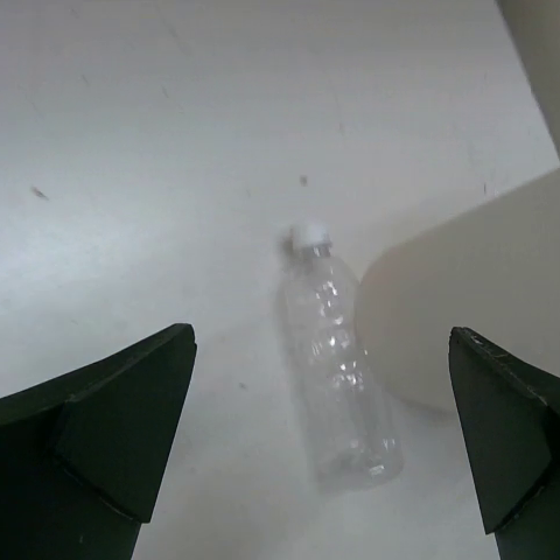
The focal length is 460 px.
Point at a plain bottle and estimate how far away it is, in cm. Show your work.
Position in the image: (356, 449)
Edges: (299, 225), (364, 487)
Apparent size = √((364 − 299)² + (487 − 225)²) = 270 px
Actual size ≈ 23.8 cm
Distance = focal length × actual size / apparent size = 460 × 23.8 / 270 = 40.5 cm
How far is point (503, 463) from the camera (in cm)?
10.0
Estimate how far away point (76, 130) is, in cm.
33.2
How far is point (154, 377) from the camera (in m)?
0.120
